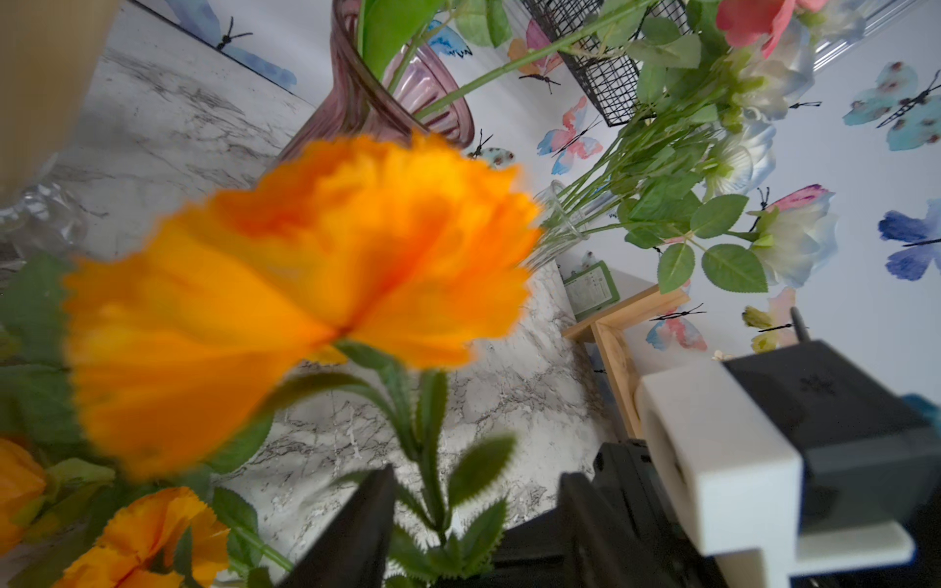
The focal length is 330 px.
In tool coordinates, the vertical delta from the gripper's pointing axis to the purple vase is 9.4 cm up.
To land the fingertips on the orange marigold seen at (x=142, y=533), translate the gripper 15.2 cm to the left, 6.9 cm down and 2.7 cm forward.
For the fingers to line up with the purple vase, the hand should shift 6.1 cm to the left.
In the gripper's forward direction, the gap from the tips to the purple vase measures 13.7 cm.
